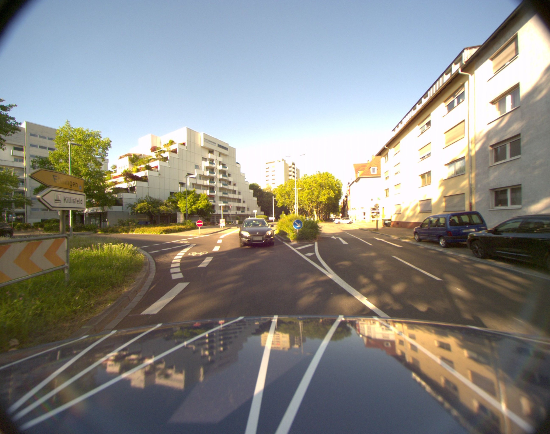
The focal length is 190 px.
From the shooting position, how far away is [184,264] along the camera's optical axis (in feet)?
22.8

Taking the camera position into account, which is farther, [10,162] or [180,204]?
[10,162]

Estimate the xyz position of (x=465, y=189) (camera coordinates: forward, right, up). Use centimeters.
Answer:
(1435, 1407, 222)

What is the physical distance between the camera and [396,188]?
26943 millimetres

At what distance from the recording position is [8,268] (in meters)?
2.74

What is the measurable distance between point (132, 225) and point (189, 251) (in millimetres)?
18611

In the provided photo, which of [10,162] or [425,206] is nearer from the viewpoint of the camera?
[425,206]

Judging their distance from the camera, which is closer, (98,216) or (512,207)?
(512,207)

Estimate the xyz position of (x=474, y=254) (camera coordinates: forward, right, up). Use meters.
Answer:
(7.59, 7.81, -1.38)

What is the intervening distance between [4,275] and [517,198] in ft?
64.7

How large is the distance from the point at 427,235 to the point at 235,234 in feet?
46.8

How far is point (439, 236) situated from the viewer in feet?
32.9

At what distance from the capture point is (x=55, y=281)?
394cm

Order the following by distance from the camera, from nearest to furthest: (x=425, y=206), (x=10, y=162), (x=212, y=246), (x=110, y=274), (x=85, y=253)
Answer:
(x=110, y=274) < (x=85, y=253) < (x=212, y=246) < (x=425, y=206) < (x=10, y=162)

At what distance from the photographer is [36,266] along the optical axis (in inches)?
124

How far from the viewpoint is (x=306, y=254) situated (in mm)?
8166

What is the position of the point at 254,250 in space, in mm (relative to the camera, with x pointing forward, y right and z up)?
(9450, -1077, -1523)

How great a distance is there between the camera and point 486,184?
1252 centimetres

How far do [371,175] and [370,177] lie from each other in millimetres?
467

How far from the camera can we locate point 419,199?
20.9 meters

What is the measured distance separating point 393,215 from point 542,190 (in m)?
19.1

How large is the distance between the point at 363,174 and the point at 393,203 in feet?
73.9

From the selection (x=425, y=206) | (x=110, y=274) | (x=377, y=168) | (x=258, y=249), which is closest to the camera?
(x=110, y=274)
